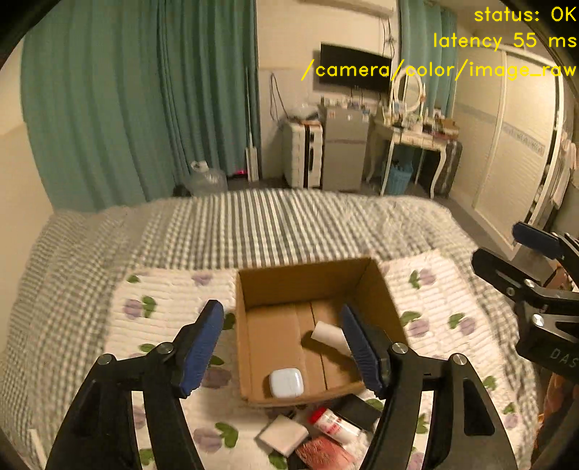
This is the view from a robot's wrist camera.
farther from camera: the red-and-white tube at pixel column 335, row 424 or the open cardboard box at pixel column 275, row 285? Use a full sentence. In this photo, of the red-and-white tube at pixel column 335, row 424 and the open cardboard box at pixel column 275, row 285, the more distant one is the open cardboard box.
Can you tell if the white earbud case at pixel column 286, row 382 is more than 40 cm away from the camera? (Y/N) N
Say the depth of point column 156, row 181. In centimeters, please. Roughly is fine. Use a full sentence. Seen from the camera, point column 156, row 181 lies at a depth of 162 cm.
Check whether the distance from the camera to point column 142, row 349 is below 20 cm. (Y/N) N
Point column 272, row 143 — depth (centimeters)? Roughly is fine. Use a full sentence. Point column 272, row 143 appears at a camera distance of 206 cm.
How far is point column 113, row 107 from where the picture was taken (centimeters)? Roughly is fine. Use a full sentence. Measured from the camera, point column 113, row 107 is 88 cm away.
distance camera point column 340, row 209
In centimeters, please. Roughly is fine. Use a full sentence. Point column 340, row 209 appears at a camera distance of 57 cm.
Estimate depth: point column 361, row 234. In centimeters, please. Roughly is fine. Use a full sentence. From the viewpoint of this photo, point column 361, row 234 is 53 cm away.
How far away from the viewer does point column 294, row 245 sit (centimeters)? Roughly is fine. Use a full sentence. In this image, the depth of point column 294, row 245 is roughly 47 cm.
